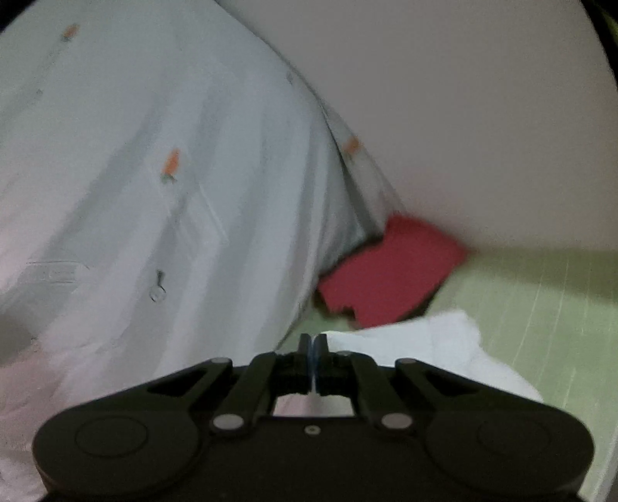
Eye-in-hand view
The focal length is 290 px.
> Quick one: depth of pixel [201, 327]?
453mm
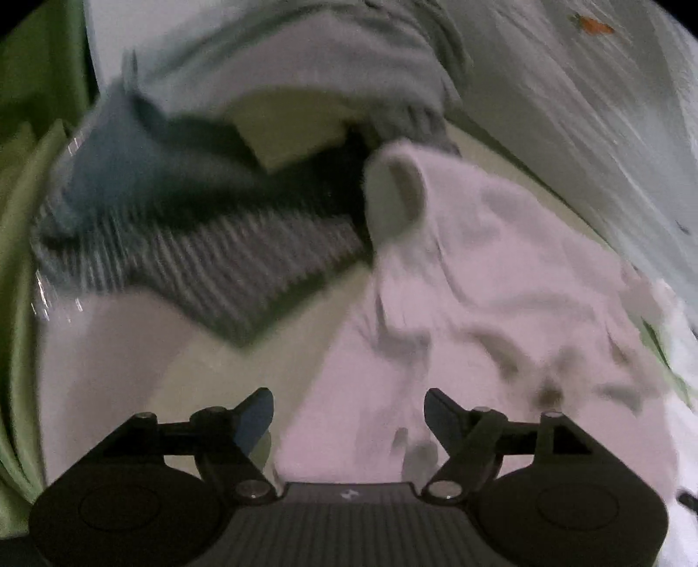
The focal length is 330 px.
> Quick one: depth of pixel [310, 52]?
157mm
